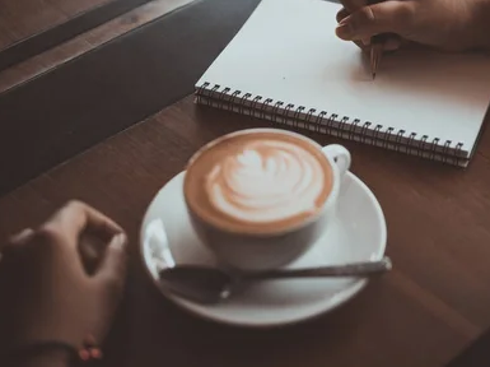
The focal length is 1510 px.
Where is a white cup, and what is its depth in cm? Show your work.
Location: (283, 238)
Endpoints: (218, 259), (350, 161)
Size in the image = √((350 − 218)² + (259 − 161)²) = 164 px
Actual size ≈ 10.0 cm
Distance from the camera = focal length × actual size ÷ size in the image = 1510 × 10.0 ÷ 164 = 92.1 cm
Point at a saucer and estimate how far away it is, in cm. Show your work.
Location: (267, 295)
Endpoints: (143, 259), (382, 256)
Size in the image = √((382 − 143)² + (259 − 256)²) = 239 px
Actual size ≈ 15.0 cm
Distance from the camera = focal length × actual size ÷ size in the image = 1510 × 15.0 ÷ 239 = 94.8 cm
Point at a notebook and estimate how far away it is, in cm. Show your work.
Location: (345, 88)
Endpoints: (220, 55), (485, 114)
Size in the image = √((485 − 220)² + (114 − 55)²) = 271 px
Actual size ≈ 19.4 cm
Distance from the camera = focal length × actual size ÷ size in the image = 1510 × 19.4 ÷ 271 = 108.1 cm
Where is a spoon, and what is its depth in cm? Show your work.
Location: (236, 278)
Endpoints: (164, 283), (391, 265)
Size in the image = √((391 − 164)² + (283 − 265)²) = 228 px
Actual size ≈ 13.8 cm
Distance from the camera = focal length × actual size ÷ size in the image = 1510 × 13.8 ÷ 228 = 91.4 cm
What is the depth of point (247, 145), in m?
0.955
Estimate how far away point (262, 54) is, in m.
1.107
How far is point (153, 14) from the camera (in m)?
1.175
